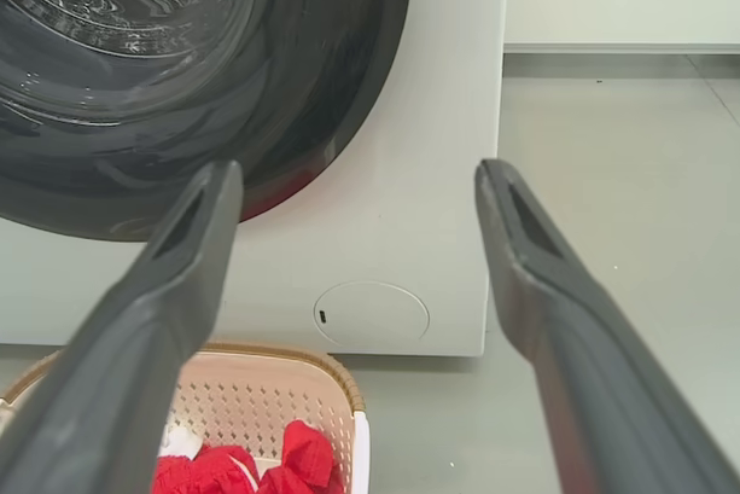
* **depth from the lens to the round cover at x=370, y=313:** 55.7 cm
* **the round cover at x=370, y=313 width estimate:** 10.5 cm
